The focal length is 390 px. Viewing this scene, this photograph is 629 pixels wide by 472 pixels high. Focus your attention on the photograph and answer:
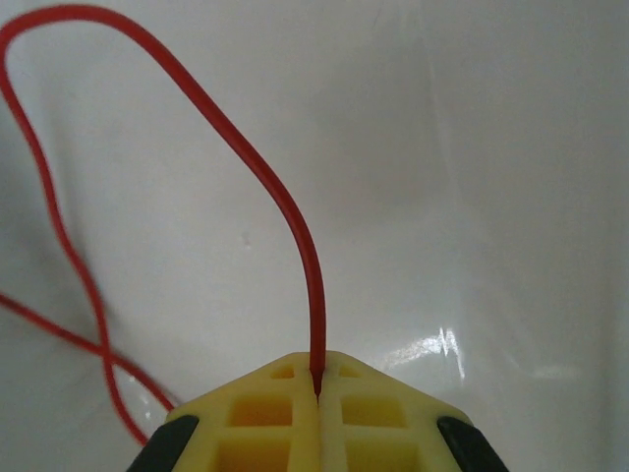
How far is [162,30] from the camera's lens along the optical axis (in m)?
0.106

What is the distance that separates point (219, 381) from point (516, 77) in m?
0.139

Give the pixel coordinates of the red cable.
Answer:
[286,212]

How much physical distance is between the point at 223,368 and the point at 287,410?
0.268 ft

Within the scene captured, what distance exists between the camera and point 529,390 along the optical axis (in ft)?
0.415

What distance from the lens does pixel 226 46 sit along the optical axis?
0.342 ft

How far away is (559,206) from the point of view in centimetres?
10.5

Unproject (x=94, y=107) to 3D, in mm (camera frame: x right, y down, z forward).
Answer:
(-67, -40, 118)

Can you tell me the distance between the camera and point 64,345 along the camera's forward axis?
0.138 m

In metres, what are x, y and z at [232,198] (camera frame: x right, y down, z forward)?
(-0.025, -0.012, 0.120)

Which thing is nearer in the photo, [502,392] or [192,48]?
[192,48]

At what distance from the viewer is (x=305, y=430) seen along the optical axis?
0.197ft

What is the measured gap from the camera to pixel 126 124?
118 millimetres

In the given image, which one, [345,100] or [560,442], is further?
[560,442]

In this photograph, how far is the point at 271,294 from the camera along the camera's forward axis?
13.0cm

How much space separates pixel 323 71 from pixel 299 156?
0.078 feet

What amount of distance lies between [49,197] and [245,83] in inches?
3.19
